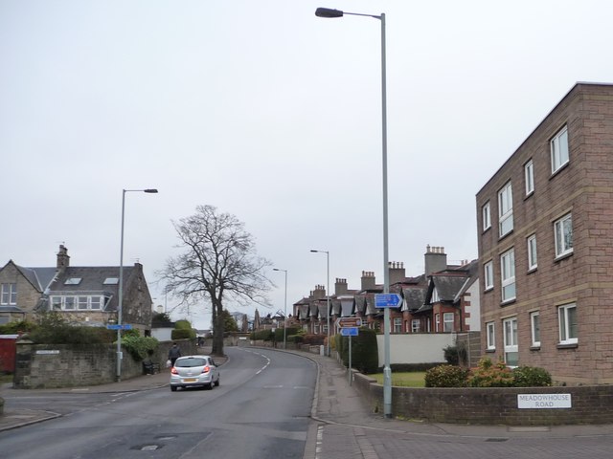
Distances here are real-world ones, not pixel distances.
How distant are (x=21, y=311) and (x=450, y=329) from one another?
116 feet

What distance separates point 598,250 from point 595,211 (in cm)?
101

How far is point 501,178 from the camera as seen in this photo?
2583 centimetres

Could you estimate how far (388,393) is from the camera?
627 inches

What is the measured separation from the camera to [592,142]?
18031 mm

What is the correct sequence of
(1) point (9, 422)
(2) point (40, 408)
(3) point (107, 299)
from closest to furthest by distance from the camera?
(1) point (9, 422)
(2) point (40, 408)
(3) point (107, 299)

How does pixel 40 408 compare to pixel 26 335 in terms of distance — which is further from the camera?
pixel 26 335

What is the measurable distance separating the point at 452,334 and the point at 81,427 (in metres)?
29.7

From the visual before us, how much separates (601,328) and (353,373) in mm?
14293

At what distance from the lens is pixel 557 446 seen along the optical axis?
11484 millimetres

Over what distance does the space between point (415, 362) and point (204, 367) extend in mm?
17012

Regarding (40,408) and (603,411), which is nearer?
(603,411)

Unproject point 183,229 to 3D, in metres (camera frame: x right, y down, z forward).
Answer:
(-10.95, -0.04, 60.22)

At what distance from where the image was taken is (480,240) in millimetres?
29719

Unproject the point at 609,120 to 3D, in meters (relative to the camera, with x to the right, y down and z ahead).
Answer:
(8.12, -2.91, 18.14)

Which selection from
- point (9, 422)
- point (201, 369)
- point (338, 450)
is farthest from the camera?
point (201, 369)

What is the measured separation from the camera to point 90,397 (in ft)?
85.9

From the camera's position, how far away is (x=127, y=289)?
59250mm

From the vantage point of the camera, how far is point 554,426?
14.0 metres

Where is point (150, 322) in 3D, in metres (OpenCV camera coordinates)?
(-15.68, 9.41, 68.19)

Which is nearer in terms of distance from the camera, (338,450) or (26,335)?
(338,450)

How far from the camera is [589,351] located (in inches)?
691

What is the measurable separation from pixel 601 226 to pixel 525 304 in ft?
19.3
